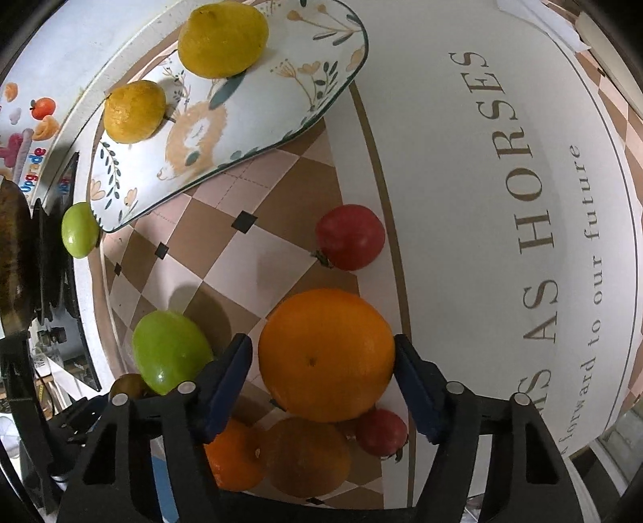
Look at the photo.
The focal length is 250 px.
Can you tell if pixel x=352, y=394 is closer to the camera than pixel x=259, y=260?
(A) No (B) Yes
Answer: (B)
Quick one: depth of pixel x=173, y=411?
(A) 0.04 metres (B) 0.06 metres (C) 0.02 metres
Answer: (B)
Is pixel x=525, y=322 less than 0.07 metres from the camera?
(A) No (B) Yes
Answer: (A)
